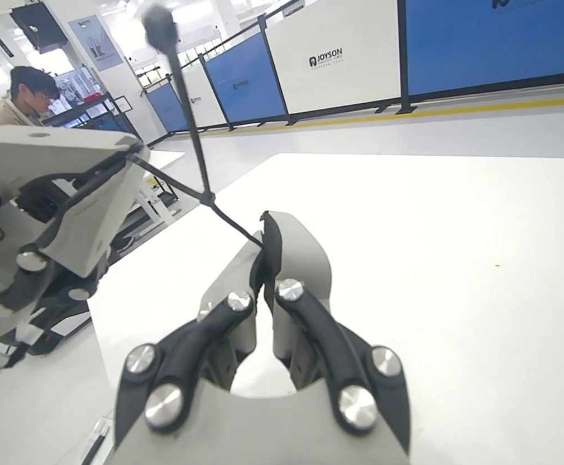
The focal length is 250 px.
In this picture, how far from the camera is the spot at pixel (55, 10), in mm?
2349 millimetres

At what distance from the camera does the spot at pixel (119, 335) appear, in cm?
35.8 centimetres

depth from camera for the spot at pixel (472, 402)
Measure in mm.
189 millimetres

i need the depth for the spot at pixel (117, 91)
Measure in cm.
298.8 centimetres

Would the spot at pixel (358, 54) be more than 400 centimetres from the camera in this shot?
no

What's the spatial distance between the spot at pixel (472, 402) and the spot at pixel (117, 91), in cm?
398.7 centimetres

